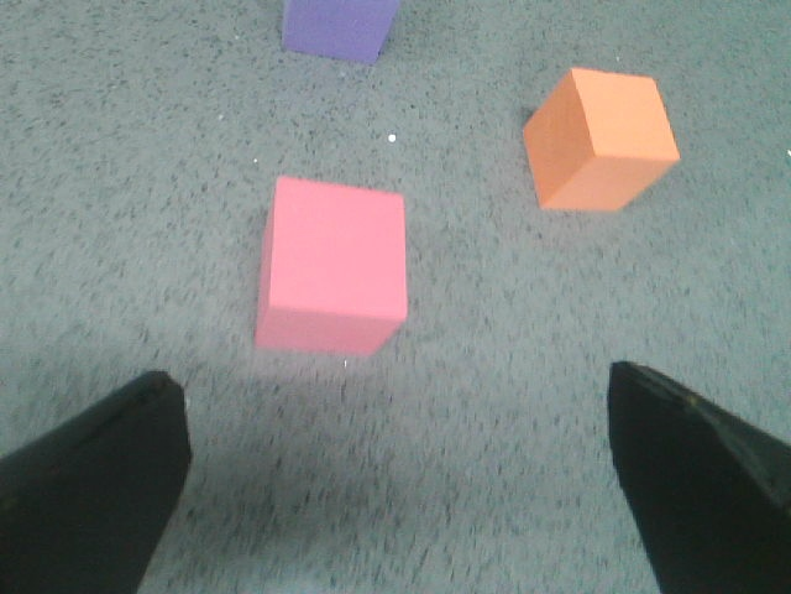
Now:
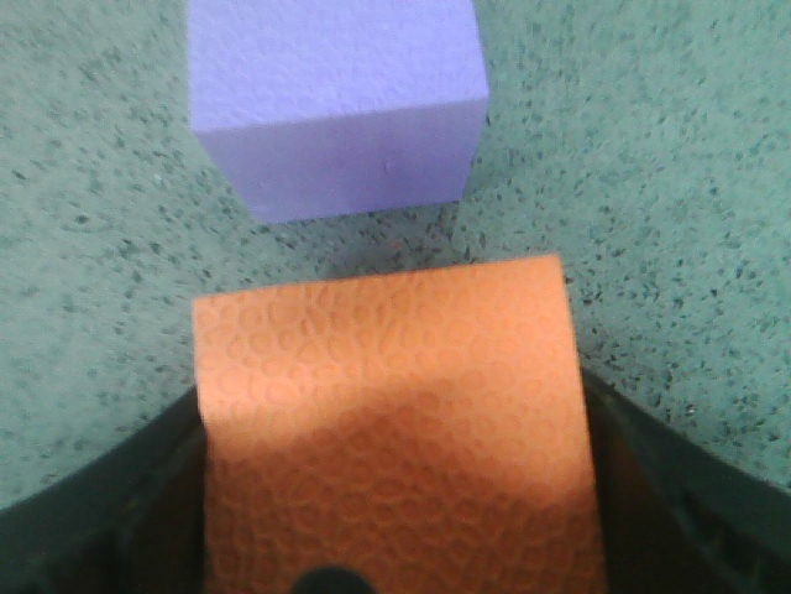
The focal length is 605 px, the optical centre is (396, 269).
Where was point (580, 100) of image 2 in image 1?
[426, 46]
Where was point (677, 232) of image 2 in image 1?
[458, 102]
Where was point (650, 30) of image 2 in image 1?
[458, 30]
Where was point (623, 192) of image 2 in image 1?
[439, 83]
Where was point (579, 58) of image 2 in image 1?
[427, 31]
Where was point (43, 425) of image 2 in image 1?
[164, 97]
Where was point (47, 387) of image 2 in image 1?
[167, 84]
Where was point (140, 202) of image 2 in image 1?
[220, 25]
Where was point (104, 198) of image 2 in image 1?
[202, 18]
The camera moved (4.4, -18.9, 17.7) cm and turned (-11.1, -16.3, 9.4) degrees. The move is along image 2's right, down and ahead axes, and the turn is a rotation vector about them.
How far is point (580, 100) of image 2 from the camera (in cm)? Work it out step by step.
Same point in image 1: (426, 46)
Lens distortion: small
Without the rotation = (426, 46) rotated by (11.1, 16.3, -9.4) degrees = (564, -133)
Parallax in y = -133 - 100 = -233 px
Pixels from centre = -133 - 269 = -402 px
Depth = (focal length * move down - pixels from centre * move ahead) / parallax = (605 * (-18.9) - (-402) * 17.7) / (-233) = (-11434.5 - (-7115.4)) / (-233) = -4319.1 / (-233) = 18.5 cm
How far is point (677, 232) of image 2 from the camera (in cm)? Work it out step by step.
Same point in image 1: (458, 102)
Lens distortion: small
Without the rotation = (458, 102) rotated by (11.1, 16.3, -9.4) degrees = (611, -76)
Parallax in y = -76 - 232 = -308 px
Pixels from centre = -76 - 269 = -345 px
Depth = (focal length * move down - pixels from centre * move ahead) / parallax = (605 * (-18.9) - (-345) * 17.7) / (-308) = (-11434.5 - (-6106.5)) / (-308) = -5328 / (-308) = 17.3 cm
